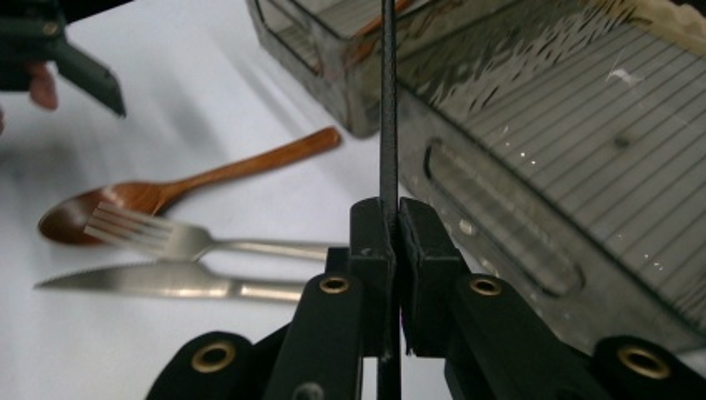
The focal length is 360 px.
Calculate the distance from pixel <510, 49> to the thin black chopstick @ <387, 107>. A rough figure will do. Write numbers in words.
Answer:
fourteen centimetres
Calculate the distance from pixel <523, 142> to pixel <42, 289>. A rough figure will do. Write numbers in words.
Answer:
thirty centimetres
Calculate the distance from pixel <19, 337> to pixel <210, 314>. A rough figure will do. Write numbers in words.
Answer:
ten centimetres
